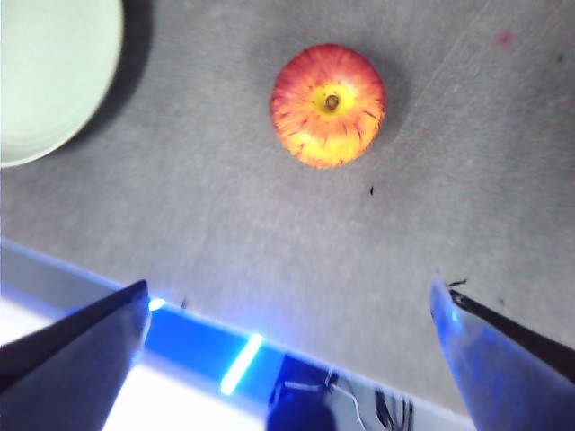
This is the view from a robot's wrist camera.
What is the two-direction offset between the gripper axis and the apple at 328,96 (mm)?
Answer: Right: 19 mm, up: 52 mm
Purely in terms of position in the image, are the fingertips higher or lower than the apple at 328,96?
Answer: Lower
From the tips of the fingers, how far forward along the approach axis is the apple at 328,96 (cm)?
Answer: 12.3 cm
